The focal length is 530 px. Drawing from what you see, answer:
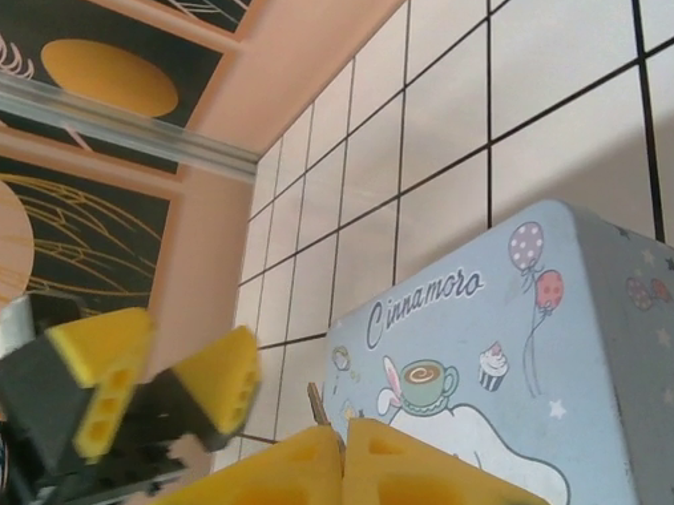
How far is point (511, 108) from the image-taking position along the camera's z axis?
32.1 cm

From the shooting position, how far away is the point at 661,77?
236 mm

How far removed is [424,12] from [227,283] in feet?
1.67

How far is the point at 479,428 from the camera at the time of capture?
7.16 inches

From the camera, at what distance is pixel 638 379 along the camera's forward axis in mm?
150

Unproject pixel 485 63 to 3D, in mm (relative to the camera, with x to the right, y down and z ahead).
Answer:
(100, -127, 355)

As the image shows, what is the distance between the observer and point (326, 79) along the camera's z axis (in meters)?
0.63

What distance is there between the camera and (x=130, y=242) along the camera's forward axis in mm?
786

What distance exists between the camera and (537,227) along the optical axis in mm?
179

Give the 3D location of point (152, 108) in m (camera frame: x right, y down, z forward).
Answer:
(-0.275, -0.215, 0.779)

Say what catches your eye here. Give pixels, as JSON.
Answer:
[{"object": "key", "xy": [317, 403]}]

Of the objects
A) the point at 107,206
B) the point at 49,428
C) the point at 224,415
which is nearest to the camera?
the point at 49,428

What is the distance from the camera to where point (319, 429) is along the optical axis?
0.284 ft

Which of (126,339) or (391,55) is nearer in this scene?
(126,339)

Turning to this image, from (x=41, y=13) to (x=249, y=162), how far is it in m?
0.36

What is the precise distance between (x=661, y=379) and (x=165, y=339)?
2.351ft

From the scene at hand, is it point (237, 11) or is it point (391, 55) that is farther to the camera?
point (237, 11)

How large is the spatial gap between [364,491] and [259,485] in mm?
14
